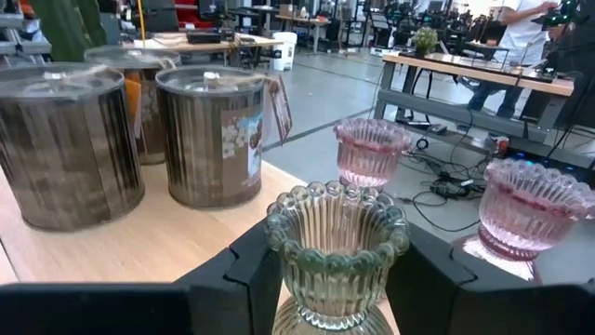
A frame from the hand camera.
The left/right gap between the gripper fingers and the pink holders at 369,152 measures 2.5 centimetres to the right.
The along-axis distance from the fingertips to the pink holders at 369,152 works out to 5.0 centimetres.
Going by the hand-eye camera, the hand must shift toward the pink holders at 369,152 up.
